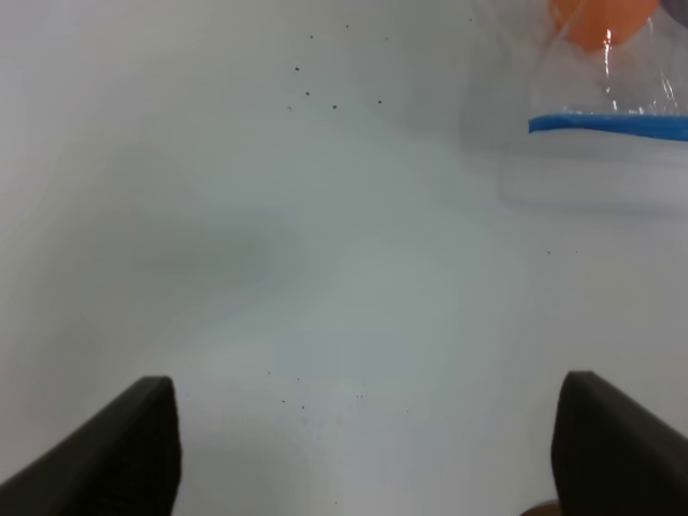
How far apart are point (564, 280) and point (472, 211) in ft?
0.23

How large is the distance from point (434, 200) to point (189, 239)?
0.15m

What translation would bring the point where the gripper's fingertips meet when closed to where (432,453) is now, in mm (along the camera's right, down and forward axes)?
(39, 67, 208)

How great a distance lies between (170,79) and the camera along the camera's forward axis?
1.426ft

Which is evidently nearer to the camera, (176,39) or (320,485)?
(320,485)

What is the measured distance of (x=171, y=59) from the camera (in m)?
0.44

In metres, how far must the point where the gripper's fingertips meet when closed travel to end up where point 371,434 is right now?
0.22

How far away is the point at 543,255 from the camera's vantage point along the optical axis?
1.296ft

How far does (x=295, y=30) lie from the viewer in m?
0.46

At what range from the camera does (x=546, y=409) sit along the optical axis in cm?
34.5

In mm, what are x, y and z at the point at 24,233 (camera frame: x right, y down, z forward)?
(-190, -16, 384)

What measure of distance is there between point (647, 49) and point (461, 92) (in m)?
0.14

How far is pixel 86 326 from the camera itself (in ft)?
1.18

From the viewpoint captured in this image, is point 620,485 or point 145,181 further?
point 145,181

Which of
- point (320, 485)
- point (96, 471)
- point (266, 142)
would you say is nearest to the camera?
point (96, 471)

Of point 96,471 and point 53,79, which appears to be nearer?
point 96,471

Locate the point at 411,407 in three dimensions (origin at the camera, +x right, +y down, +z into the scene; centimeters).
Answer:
(3.2, 7.7, 34.2)

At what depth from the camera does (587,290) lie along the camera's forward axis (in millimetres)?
383

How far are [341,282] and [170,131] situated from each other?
150 millimetres

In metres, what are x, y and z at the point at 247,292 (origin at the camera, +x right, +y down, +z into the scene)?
(-0.058, 0.018, 0.373)

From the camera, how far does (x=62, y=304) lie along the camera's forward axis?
1.196ft

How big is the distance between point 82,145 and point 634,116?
360mm

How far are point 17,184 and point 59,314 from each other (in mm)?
93

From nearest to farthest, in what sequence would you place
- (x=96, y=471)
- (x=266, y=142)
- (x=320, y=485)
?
(x=96, y=471) → (x=320, y=485) → (x=266, y=142)

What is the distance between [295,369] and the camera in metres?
0.35

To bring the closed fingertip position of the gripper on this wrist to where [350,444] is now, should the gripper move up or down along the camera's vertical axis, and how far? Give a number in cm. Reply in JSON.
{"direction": "down", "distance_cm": 6.2}

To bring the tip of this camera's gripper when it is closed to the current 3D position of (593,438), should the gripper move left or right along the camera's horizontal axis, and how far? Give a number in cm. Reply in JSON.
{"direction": "right", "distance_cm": 3.6}
